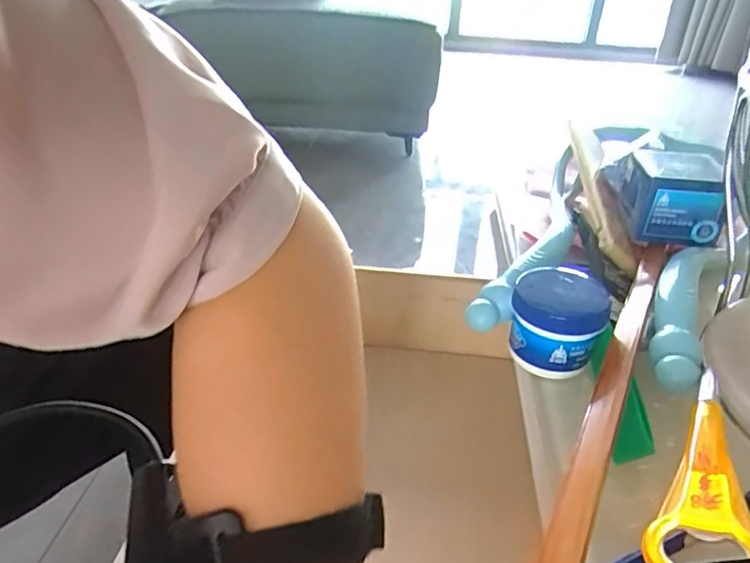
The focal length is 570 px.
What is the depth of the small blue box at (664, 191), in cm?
39.6
